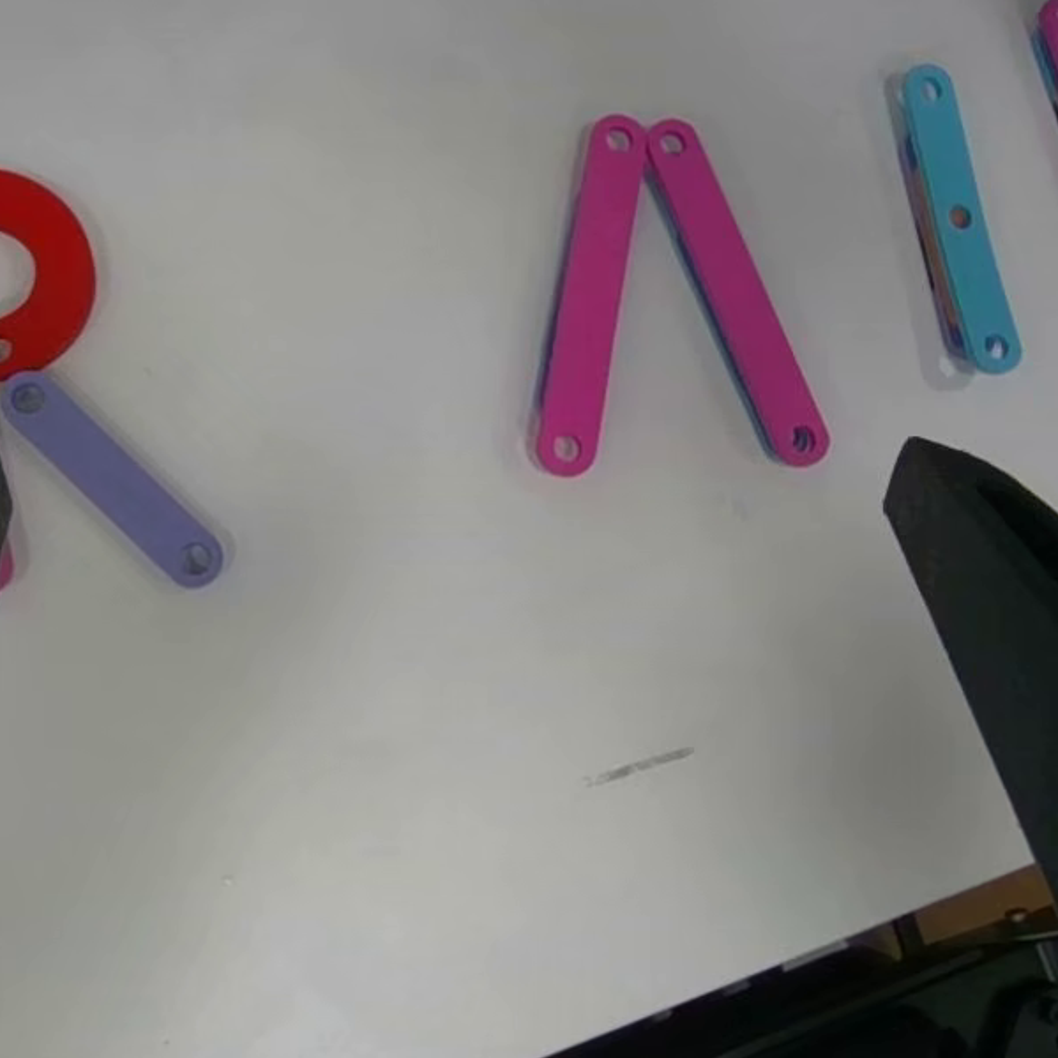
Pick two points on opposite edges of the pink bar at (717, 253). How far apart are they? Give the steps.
Real size ~ 13.2 cm
Edges: (661, 122), (808, 465)
Size in pixels = sqrt((808 - 661)**2 + (465 - 122)**2) = 373 px
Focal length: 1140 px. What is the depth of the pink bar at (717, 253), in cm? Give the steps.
Distance = focal length * real size / size in pixels = 1140 * 13.2 / 373 = 40.3 cm
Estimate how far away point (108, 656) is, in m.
0.348
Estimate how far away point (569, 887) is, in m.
0.360
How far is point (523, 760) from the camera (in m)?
0.364
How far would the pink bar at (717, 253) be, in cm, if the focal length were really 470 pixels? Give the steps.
Distance = focal length * real size / size in pixels = 470 * 13.2 / 373 = 16.6 cm
